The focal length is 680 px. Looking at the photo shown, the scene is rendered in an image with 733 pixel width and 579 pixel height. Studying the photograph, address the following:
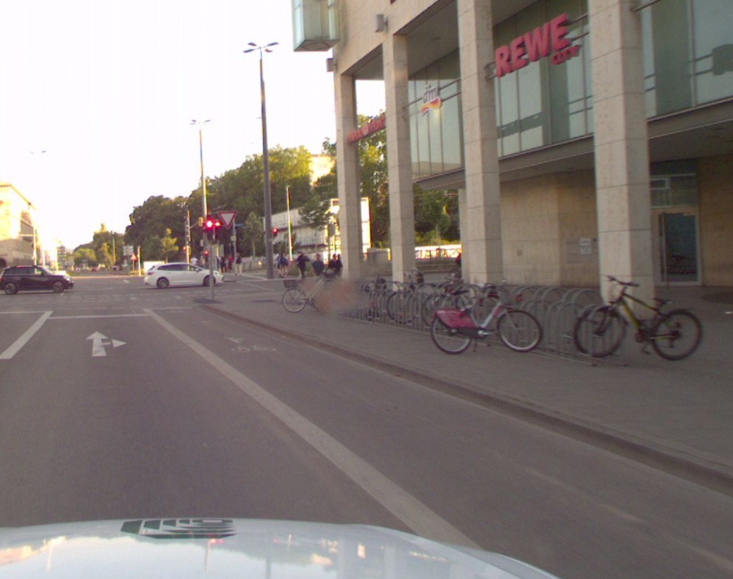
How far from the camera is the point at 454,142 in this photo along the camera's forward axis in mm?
28456

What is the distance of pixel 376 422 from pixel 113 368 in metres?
4.67

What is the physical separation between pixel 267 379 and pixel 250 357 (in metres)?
2.10

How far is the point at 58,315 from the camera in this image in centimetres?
2058

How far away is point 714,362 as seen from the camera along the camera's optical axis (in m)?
10.5

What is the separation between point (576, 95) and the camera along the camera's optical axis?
22123 mm

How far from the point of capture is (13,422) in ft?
20.1

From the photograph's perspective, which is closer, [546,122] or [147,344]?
[147,344]

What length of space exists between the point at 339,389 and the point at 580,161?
1831cm

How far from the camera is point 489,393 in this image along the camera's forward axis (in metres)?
7.98

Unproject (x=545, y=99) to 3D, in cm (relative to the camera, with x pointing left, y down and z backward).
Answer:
(-505, -579, -2328)

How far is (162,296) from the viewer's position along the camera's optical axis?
31.5 meters

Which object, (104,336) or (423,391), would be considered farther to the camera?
(104,336)

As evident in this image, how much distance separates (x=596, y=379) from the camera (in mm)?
9119

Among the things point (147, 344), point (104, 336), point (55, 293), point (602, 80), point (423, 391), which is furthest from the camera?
point (55, 293)

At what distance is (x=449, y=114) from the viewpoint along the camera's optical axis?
93.3 feet

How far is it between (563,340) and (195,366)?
560 cm

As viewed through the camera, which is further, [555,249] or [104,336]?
[555,249]

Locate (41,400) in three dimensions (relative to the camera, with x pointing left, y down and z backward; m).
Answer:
(3.70, 1.28, -7.20)

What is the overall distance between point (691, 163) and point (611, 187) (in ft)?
37.5

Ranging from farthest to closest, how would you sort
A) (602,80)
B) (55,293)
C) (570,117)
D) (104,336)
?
1. (55,293)
2. (570,117)
3. (602,80)
4. (104,336)

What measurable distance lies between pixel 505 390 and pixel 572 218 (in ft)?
67.9

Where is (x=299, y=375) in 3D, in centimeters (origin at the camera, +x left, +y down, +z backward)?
(99, 115, -946)
